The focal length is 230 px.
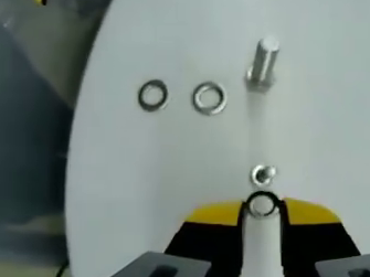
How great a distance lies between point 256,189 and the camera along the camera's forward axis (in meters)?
0.208

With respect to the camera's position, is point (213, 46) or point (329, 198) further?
point (213, 46)

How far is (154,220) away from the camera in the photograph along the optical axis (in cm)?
21.9

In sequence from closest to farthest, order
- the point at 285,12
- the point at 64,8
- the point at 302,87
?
1. the point at 302,87
2. the point at 285,12
3. the point at 64,8

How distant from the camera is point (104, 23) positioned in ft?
0.948

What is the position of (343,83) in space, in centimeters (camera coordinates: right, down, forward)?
(17.7, -5.9, 21.3)

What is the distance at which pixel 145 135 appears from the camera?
0.785ft

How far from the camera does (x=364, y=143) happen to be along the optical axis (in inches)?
7.67

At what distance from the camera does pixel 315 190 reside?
0.197 m

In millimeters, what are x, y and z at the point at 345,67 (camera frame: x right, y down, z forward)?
(185, -81, 217)

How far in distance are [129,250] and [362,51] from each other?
1.175 ft

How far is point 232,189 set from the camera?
21.3 cm

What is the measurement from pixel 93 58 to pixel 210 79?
0.517 feet

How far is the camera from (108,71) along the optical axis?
0.266 m

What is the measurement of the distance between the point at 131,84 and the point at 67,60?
0.458 ft

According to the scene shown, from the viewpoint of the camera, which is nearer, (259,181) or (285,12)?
(259,181)

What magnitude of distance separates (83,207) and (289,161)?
22.2 centimetres
